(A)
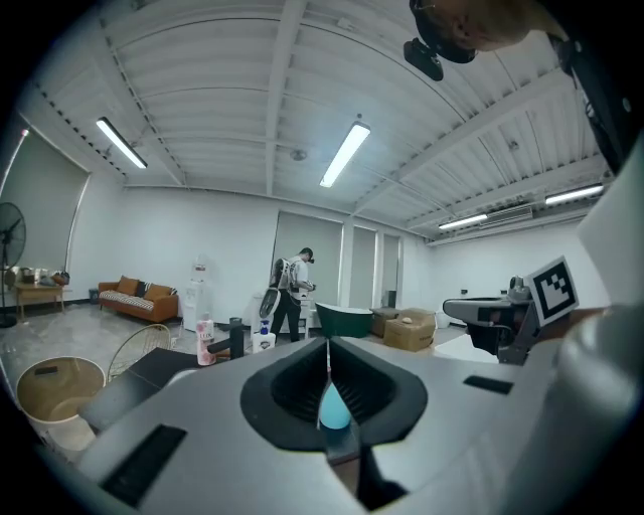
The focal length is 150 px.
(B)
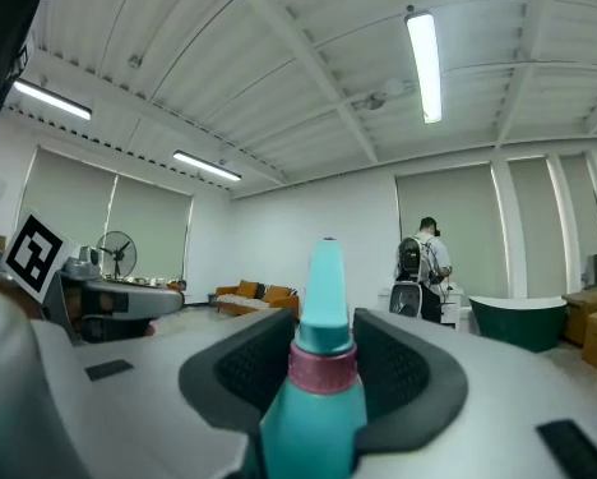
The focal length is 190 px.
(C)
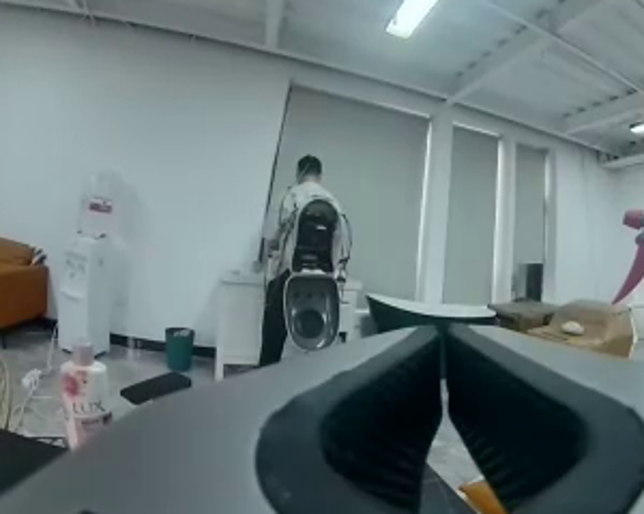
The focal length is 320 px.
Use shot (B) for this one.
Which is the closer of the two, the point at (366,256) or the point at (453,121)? point at (453,121)
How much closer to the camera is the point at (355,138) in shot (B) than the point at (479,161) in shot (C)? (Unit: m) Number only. 0.77
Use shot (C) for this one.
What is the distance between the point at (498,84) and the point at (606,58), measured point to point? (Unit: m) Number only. 1.15
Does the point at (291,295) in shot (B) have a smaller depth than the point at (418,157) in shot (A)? No.
